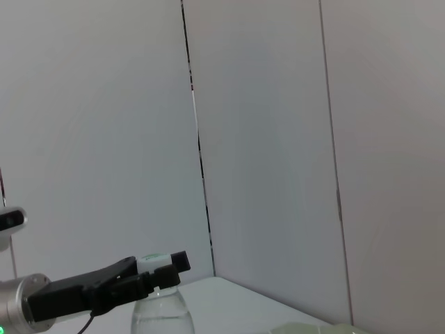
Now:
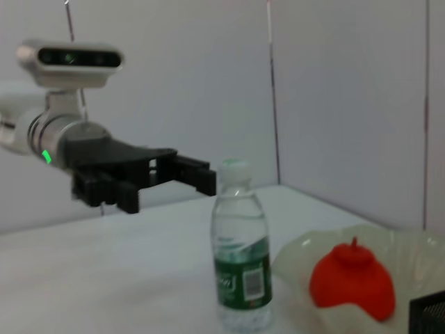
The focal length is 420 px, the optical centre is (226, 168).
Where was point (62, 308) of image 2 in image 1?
out of view
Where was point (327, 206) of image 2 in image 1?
[261, 297]
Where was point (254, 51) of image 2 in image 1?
[181, 148]
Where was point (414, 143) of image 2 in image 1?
[332, 233]
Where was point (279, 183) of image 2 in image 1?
[215, 274]
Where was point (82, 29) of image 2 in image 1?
[4, 136]
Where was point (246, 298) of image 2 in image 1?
out of view
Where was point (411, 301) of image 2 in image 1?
out of view
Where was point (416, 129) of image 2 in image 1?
[332, 220]
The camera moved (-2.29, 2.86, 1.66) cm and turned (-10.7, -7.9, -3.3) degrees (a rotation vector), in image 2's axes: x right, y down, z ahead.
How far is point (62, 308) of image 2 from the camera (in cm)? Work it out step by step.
Match in image 1: out of view, so can't triangulate
Depth ≈ 50.2 cm
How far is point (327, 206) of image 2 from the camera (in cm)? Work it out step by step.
Match in image 1: (261, 297)
Lens distortion: small
Without the rotation = (261, 297) rotated by (10.7, 7.9, 3.3) degrees = (313, 220)
Shift in x = 313 − 327 = -14 px
Pixels from centre = 313 − 226 = 87 px
Depth = (focal length × move right − pixels from centre × move ahead) / shift = (420 × (-2.29) − 87 × 1.66) / (-14) = (-961.8 − 144.42) / (-14) = -1106.22 / (-14) = 79.0 cm
